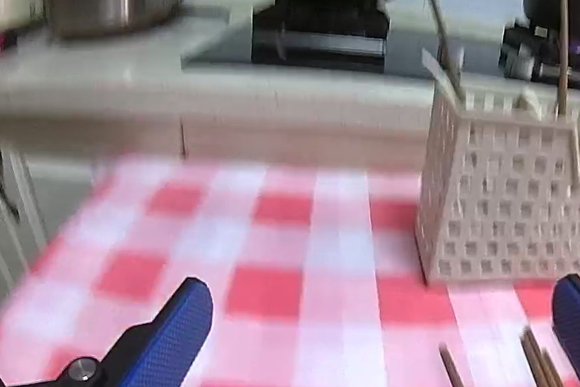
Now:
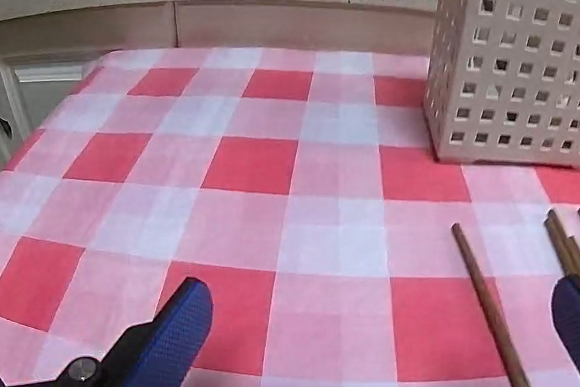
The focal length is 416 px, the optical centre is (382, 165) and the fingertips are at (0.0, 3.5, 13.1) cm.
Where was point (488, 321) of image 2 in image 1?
out of view
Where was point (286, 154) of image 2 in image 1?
[294, 280]
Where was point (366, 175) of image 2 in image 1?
[365, 301]
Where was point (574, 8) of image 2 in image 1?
[548, 153]
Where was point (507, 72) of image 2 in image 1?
[487, 213]
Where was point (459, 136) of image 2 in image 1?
[446, 267]
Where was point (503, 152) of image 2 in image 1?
[485, 278]
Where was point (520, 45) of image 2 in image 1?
[499, 188]
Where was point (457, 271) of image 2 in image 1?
out of view
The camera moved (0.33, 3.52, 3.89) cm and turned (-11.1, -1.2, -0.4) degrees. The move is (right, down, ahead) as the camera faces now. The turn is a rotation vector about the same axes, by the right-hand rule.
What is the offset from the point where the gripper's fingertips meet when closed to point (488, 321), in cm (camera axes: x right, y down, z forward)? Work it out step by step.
In image 1: out of view, so can't triangulate
Depth ~ 18.6 cm
Right of the camera ~ 5.1 cm
Down from the camera ~ 7.5 cm
From the fingertips = (right, down, depth) - fingertips = (5.1, 7.5, 18.6) - (0.0, 3.5, 13.1) = (5.1, 4.0, 5.5) cm
Would the fingertips close on that exact spot? no
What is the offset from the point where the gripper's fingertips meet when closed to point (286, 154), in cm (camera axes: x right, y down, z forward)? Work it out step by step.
In image 1: (294, 280)
Lens distortion: too large to triangulate
Depth ~ 27.4 cm
Right of the camera = (x - centre x) * depth / focal length = (286 - 382) * 27.4 / 416 = -6.3 cm
Down from the camera = (y - centre y) * depth / focal length = (154 - 165) * 27.4 / 416 = -0.7 cm
From the fingertips = (right, down, depth) - fingertips = (-6.3, -0.7, 27.4) - (0.0, 3.5, 13.1) = (-6.3, -4.2, 14.3) cm
Would the fingertips close on that exact spot? no
